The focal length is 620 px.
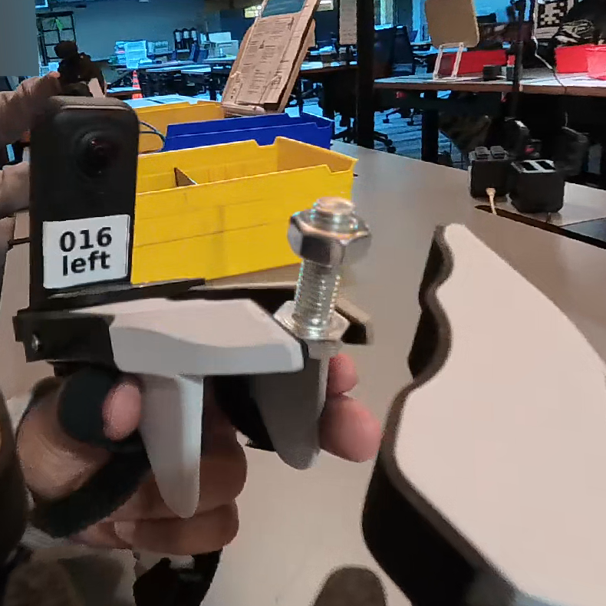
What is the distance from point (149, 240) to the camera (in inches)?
22.01

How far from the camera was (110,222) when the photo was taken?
25.5 cm

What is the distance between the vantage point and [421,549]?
76 mm

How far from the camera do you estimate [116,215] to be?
256 mm

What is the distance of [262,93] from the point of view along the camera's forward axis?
53.58 inches

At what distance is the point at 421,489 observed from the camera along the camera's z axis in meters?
0.08

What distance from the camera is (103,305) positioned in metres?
0.20

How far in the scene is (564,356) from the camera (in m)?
0.10
